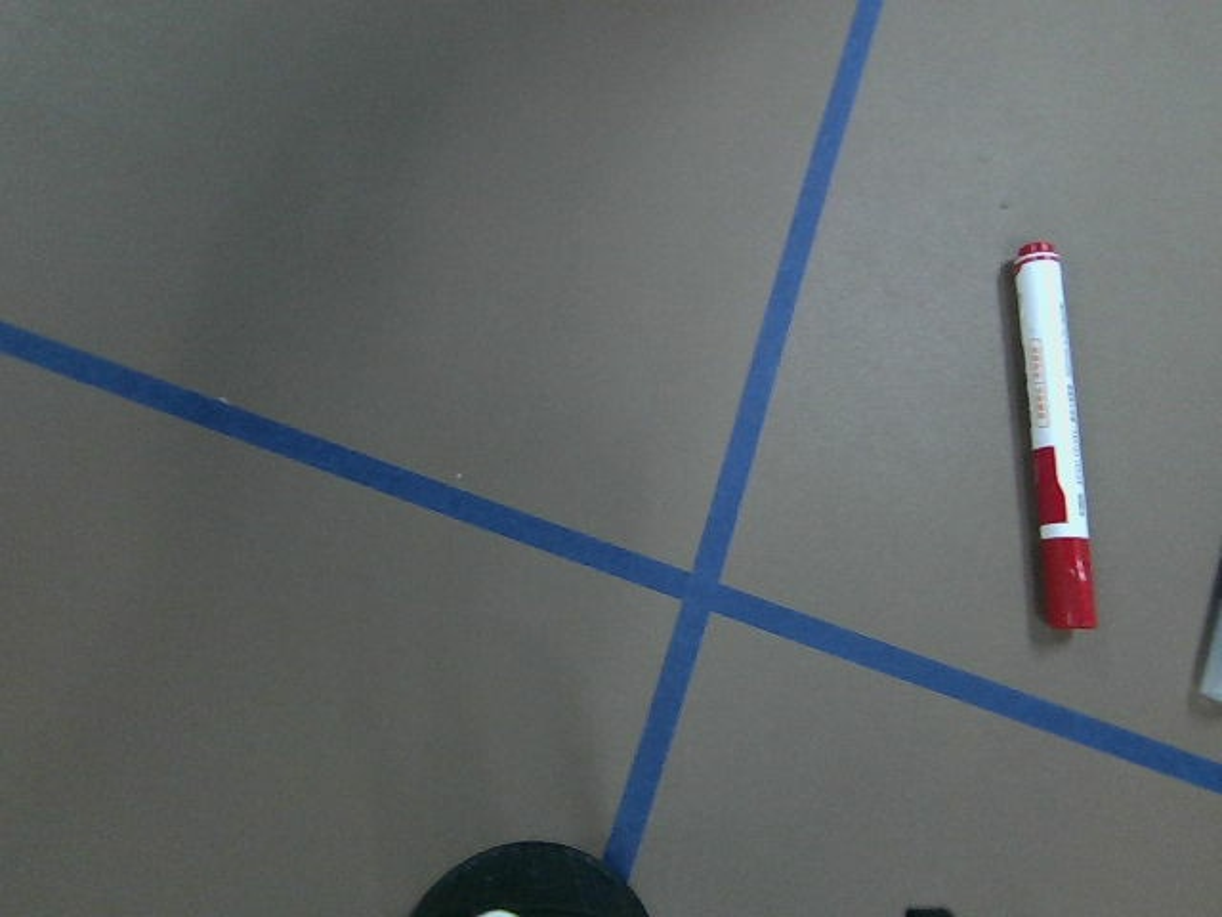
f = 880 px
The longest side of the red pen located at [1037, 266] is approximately 13.9 centimetres.
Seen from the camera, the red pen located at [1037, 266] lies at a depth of 31.7 centimetres.
